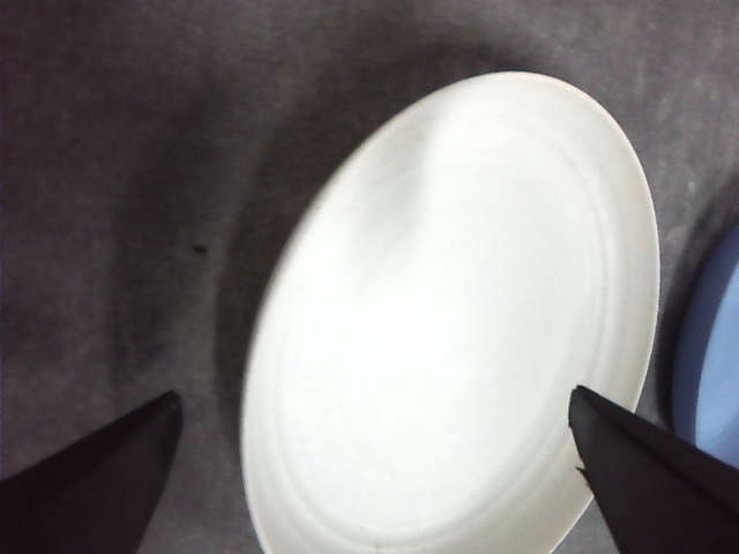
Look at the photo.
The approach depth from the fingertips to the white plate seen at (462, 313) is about 8.5 centimetres.
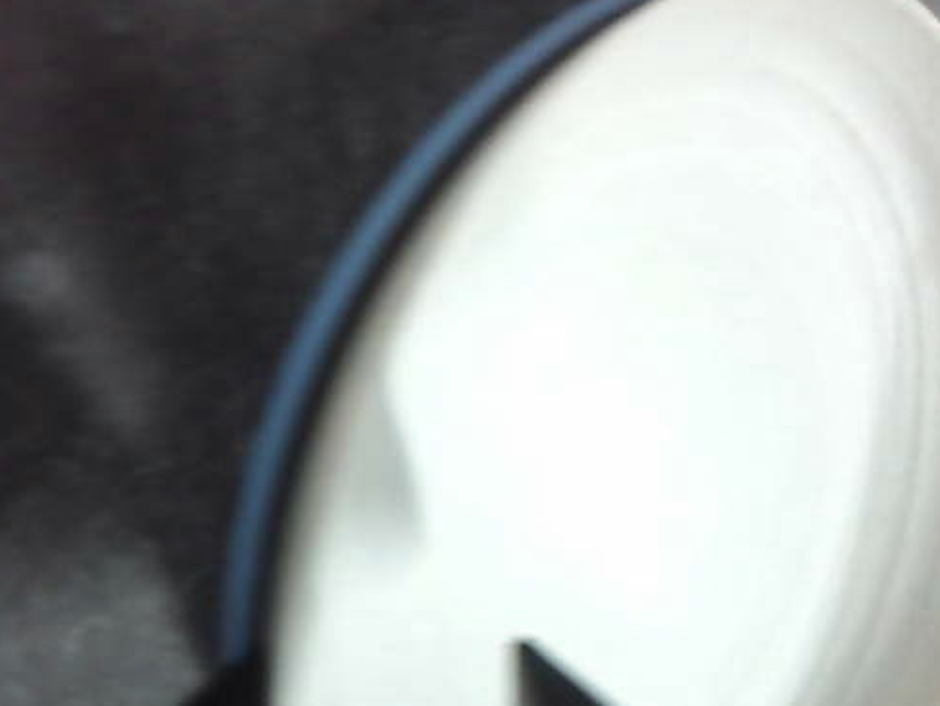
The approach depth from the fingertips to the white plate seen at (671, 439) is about 5.7 centimetres.
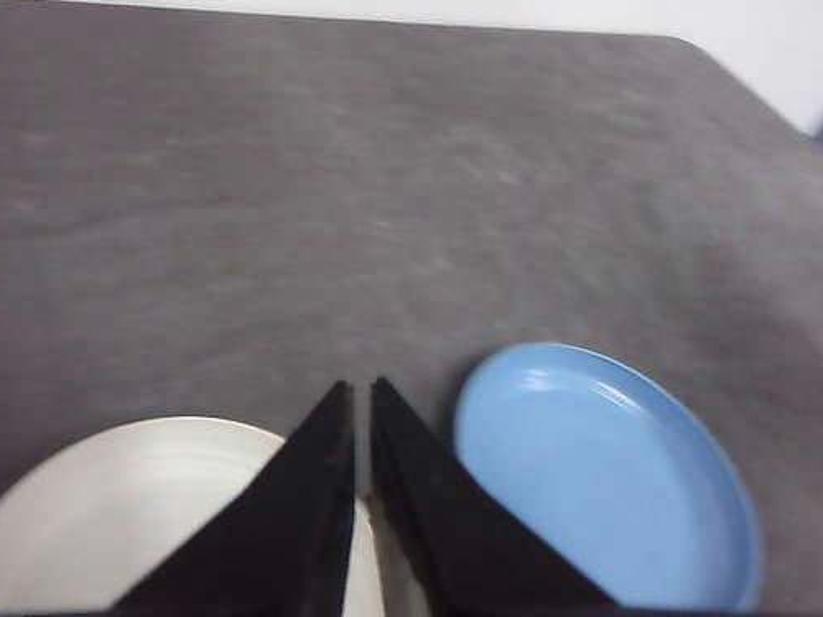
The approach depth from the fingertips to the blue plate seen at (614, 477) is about 29.2 centimetres.
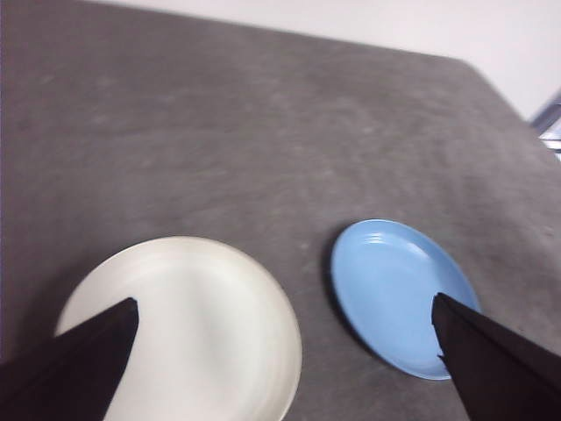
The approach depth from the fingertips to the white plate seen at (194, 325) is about 20.8 centimetres.
